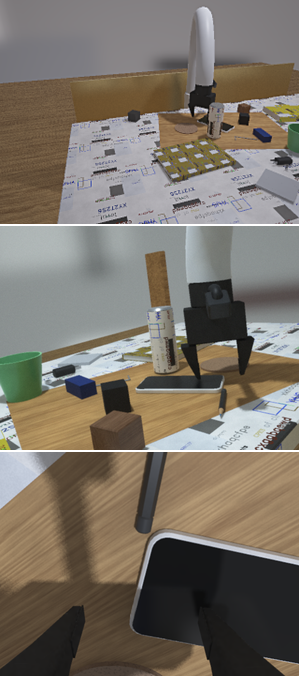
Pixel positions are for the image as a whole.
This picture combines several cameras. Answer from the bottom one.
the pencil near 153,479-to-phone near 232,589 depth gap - 28 millimeters
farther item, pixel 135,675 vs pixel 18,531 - pixel 135,675
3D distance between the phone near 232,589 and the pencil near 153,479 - 75 millimeters
